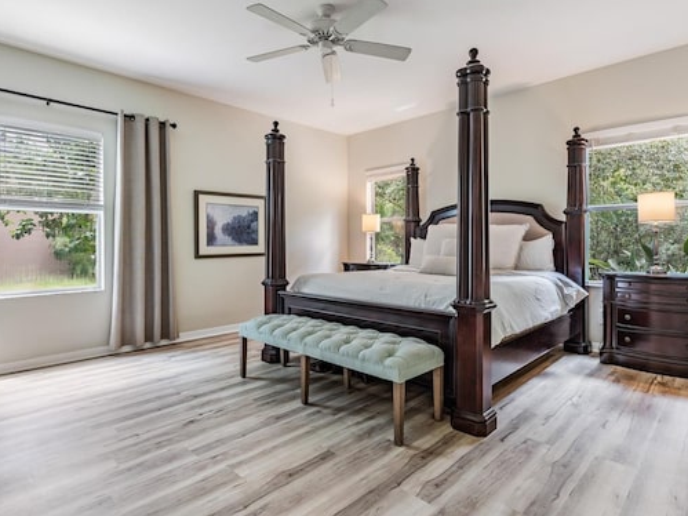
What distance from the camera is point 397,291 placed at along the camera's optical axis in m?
3.05

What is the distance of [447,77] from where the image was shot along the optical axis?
172 inches

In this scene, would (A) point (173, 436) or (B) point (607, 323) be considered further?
(B) point (607, 323)

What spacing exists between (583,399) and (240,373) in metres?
2.60

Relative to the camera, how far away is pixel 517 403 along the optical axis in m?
2.90

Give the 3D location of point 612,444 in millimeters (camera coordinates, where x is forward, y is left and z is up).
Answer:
(2296, -1464, -1017)

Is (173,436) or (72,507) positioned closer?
(72,507)

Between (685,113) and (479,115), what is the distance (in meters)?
2.54

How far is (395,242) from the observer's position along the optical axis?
6.18m

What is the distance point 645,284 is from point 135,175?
15.8ft

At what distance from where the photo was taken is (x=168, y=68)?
4.13m

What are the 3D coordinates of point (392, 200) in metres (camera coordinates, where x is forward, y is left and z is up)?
(6.20, -0.71, 0.84)

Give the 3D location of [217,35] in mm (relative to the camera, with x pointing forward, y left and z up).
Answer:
(3463, 1032, 1813)

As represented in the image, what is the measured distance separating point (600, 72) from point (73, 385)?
5477mm

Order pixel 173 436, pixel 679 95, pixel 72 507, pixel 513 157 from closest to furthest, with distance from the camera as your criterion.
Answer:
pixel 72 507 < pixel 173 436 < pixel 679 95 < pixel 513 157

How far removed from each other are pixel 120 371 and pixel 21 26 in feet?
9.45

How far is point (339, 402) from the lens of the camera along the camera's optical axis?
2.93m

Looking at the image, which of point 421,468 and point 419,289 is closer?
point 421,468

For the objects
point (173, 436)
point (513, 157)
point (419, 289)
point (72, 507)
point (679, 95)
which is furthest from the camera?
point (513, 157)

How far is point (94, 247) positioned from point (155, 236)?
571 millimetres

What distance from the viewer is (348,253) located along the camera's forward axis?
266 inches

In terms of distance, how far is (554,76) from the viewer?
432 cm

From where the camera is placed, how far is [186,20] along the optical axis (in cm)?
322
